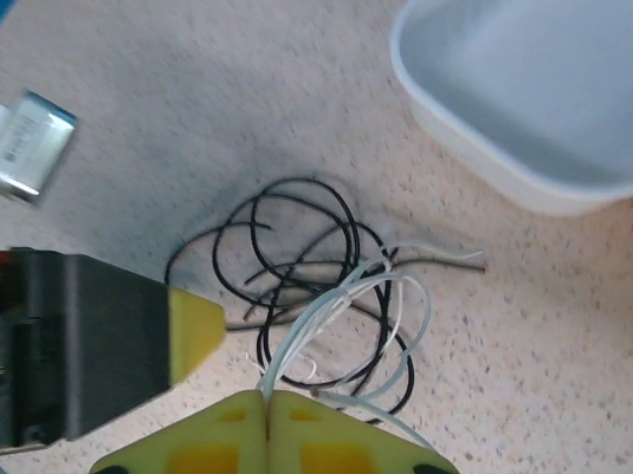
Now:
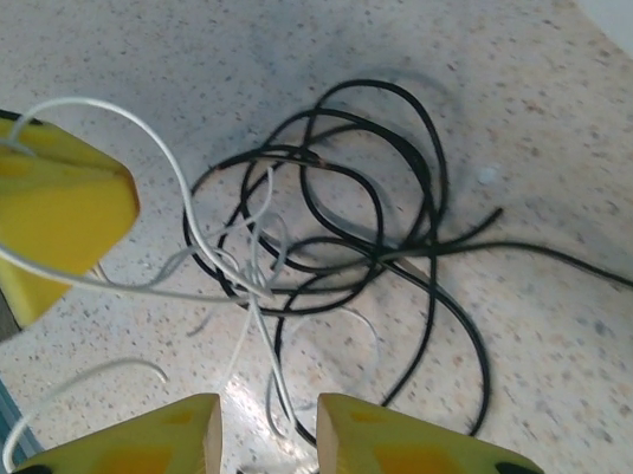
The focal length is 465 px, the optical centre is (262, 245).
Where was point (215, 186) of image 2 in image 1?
[190, 255]
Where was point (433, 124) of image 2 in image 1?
[345, 202]
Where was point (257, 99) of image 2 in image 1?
[217, 190]
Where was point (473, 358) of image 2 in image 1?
[394, 354]
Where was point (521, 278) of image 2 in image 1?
[415, 295]
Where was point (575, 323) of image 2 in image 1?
[451, 319]
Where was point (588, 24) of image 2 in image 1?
[428, 138]
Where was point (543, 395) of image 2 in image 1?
[440, 370]
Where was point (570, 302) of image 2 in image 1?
[446, 306]
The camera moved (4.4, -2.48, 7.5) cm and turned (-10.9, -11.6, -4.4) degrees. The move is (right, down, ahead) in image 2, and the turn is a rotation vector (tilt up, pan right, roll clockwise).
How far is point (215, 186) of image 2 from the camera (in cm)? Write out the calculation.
Match in image 1: (190, 255)
Lens distortion: small
With the camera's turn undone = (190, 255) rotated by (10.9, 11.6, 4.4) degrees = (287, 164)
Shift in x = 287 - 215 = 72 px
Pixels from centre = 287 - 262 = 25 px
Depth = (focal length × move right - pixels from centre × move ahead) / shift = (465 × 4.4 - 25 × 7.5) / 72 = (2046 - 187.5) / 72 = 1858.5 / 72 = 25.8 cm
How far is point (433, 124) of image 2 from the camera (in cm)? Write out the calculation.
Match in image 1: (345, 202)
Lens distortion: small
With the camera's turn undone = (345, 202) rotated by (10.9, 11.6, 4.4) degrees = (460, 115)
Shift in x = 460 - 433 = 27 px
Pixels from centre = 460 - 262 = 198 px
Depth = (focal length × move right - pixels from centre × move ahead) / shift = (465 × 4.4 - 198 × 7.5) / 27 = (2046 - 1485) / 27 = 561 / 27 = 20.8 cm
